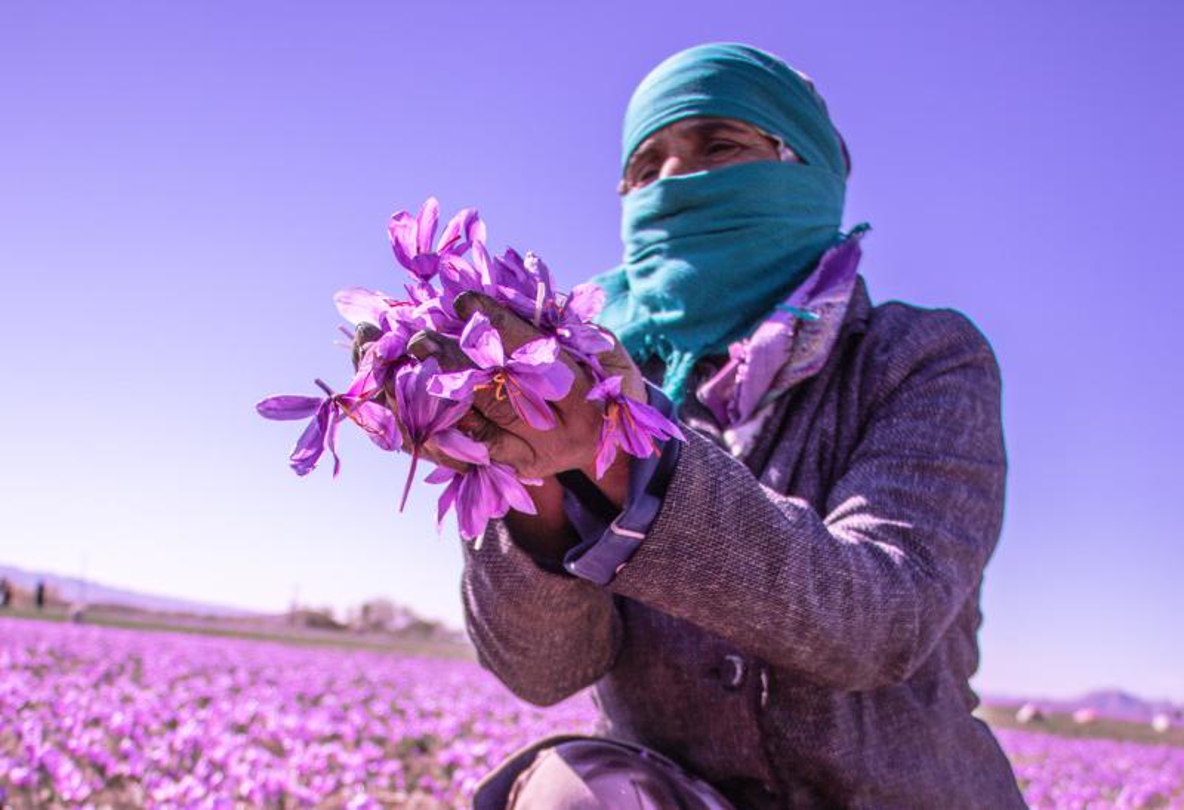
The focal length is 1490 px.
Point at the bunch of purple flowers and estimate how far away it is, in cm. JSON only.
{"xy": [458, 390], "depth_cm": 79.6}
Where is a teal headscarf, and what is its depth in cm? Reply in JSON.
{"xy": [722, 212], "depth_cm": 142.6}
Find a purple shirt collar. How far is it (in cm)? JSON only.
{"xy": [785, 344], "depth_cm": 135.5}
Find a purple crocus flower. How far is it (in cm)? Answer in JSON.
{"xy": [422, 410], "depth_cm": 81.2}
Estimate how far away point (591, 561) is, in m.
1.02
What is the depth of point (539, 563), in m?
1.17
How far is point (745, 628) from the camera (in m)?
1.07
